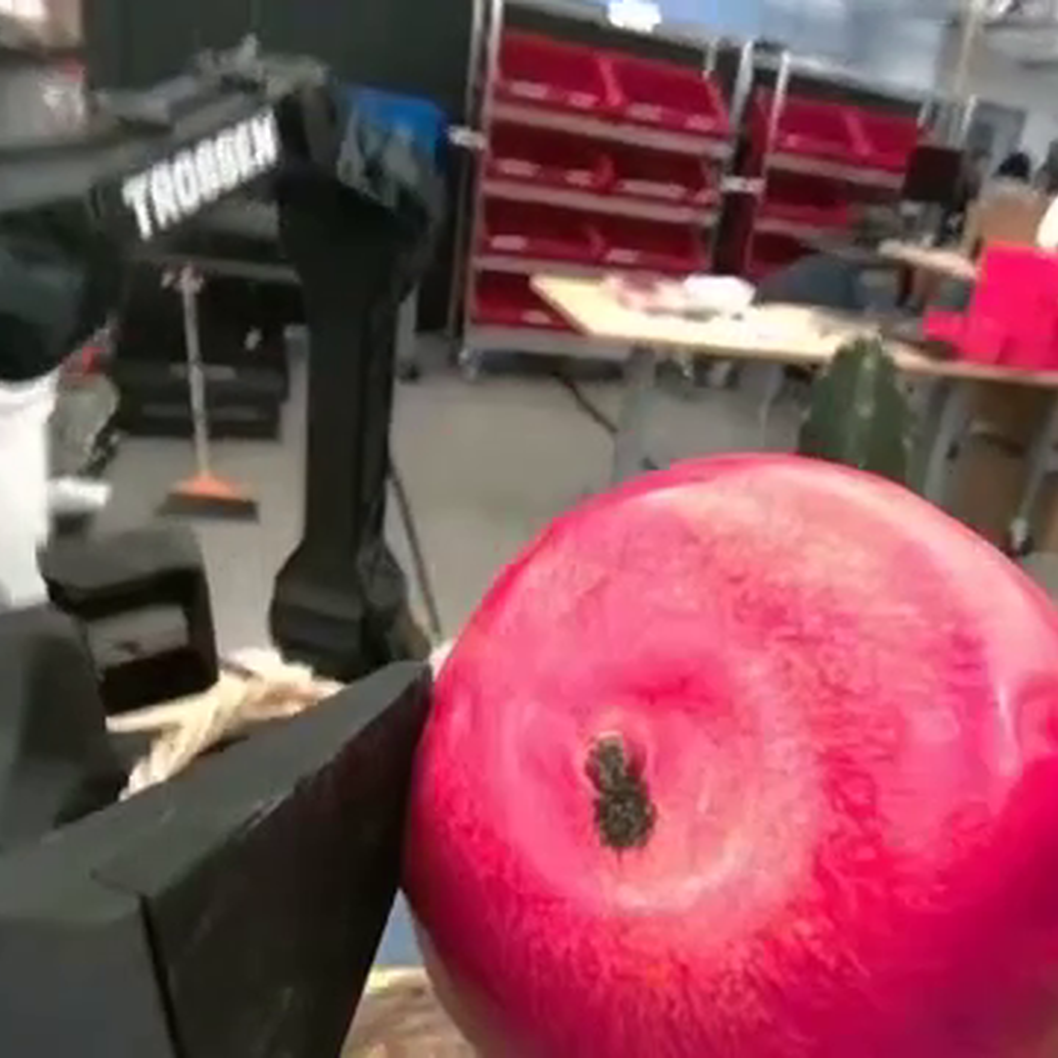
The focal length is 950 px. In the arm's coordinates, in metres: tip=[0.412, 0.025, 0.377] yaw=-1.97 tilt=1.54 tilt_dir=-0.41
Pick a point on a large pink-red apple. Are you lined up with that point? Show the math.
Large pink-red apple: pixel (777, 771)
Where the gripper would land if lowered straight down: (766, 694)
Offset right in the image ≈ -0.003 m
Offset up in the image ≈ -0.026 m
Image right, in the arm's axes = (cos(yaw), sin(yaw)) = (cos(-1.97), sin(-1.97)) = (-0.389, -0.921)
Image up, in the arm's axes = (-sin(yaw), cos(yaw)) = (0.921, -0.389)
Move = offset right * image right + offset up * image up = -0.003 * (-0.389, -0.921) + (-0.026) * (0.921, -0.389) = (-0.023, 0.013) m
Goal = tip + move = (0.412, 0.025) + (-0.023, 0.013) = (0.389, 0.038) m
Distance to move = sqrt((-0.023)^2 + 0.013^2) = 0.026 m
Lined up (within 0.02 m)? 0.026 >= 0.02, so no
